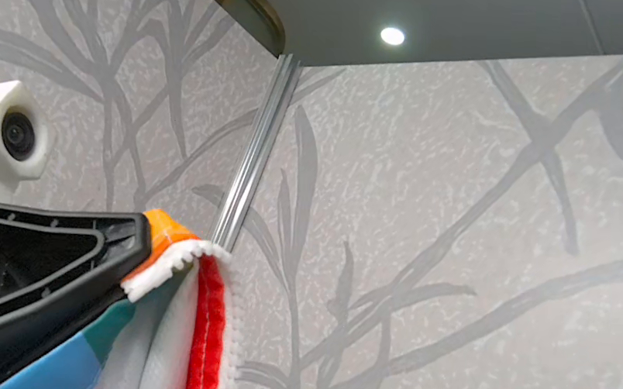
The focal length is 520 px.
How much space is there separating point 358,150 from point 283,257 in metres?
0.184

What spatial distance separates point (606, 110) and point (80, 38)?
0.614 meters

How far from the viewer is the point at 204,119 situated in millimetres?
840

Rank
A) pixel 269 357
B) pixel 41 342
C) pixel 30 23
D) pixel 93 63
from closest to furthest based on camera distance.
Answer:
1. pixel 41 342
2. pixel 30 23
3. pixel 93 63
4. pixel 269 357

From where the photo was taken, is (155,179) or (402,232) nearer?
(402,232)

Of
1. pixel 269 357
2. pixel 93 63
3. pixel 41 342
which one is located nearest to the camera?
pixel 41 342

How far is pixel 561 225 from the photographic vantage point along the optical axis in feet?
2.049

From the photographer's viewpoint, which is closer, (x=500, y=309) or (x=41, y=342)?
(x=41, y=342)

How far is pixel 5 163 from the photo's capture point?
0.198 m

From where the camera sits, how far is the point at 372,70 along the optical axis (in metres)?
0.851

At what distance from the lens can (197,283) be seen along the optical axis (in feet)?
0.487

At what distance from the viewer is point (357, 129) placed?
82.7 cm

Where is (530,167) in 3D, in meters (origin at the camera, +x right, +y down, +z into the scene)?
(0.234, -0.023, 0.666)

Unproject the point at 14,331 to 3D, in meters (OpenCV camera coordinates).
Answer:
(-0.080, 0.034, 0.126)

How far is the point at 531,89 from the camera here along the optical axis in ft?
2.300

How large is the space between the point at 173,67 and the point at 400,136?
341 mm

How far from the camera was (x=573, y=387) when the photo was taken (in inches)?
22.10

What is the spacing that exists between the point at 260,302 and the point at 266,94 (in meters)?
0.341

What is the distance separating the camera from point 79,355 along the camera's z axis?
12.1cm

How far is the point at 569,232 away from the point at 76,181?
59.2cm

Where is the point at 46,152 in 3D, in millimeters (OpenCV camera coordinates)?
(-118, -18, 217)

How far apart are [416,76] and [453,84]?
5.9 centimetres

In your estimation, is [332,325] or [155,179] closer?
[332,325]
